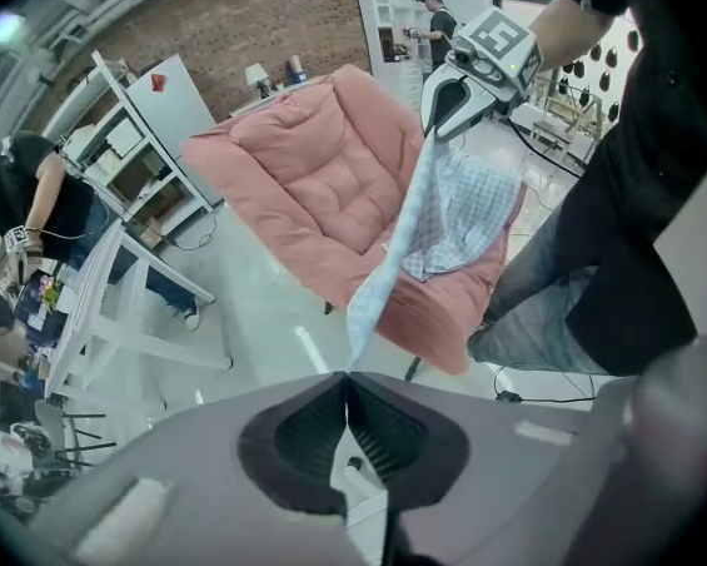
### How far away does pixel 257,129 sit from the point where this was shot? A rough figure will do. Say it as you would aloud.
Thirty-four centimetres.

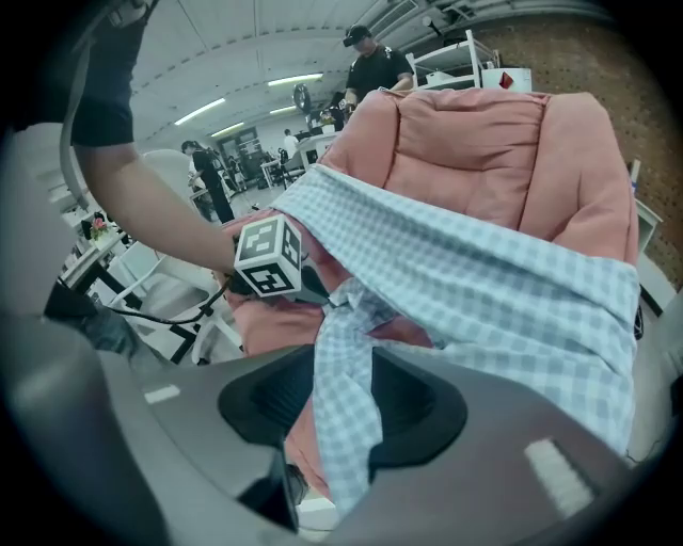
### How far away does pixel 308,322 sit from the point where this was shot? A rough figure will do. Say it as you would aloud.
Thirty centimetres.

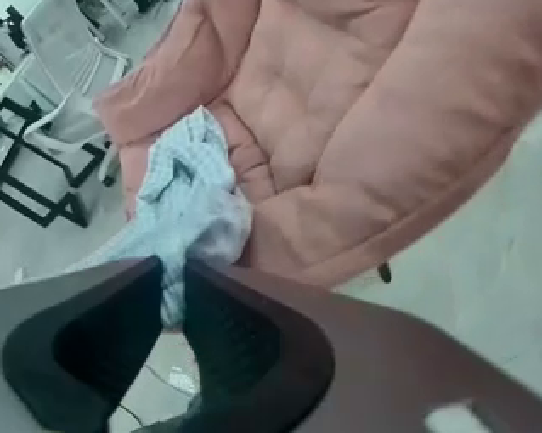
### How far away does pixel 114,167 sit from the point where this was shot? A rough figure will do. Say it as you would aloud.
One hundred twenty-six centimetres.

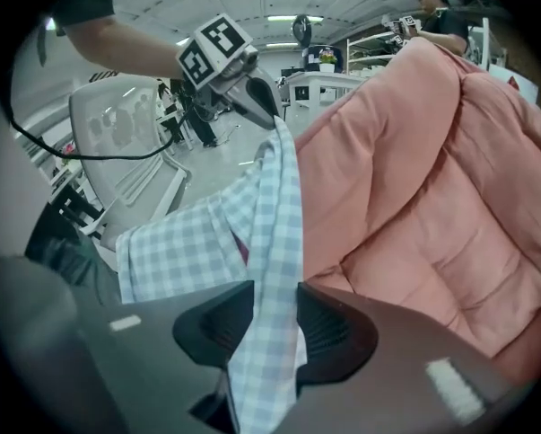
### How far away does pixel 200,254 sit from the point where this was shot? A rough figure will do. Say it as you would aloud.
Thirteen centimetres.

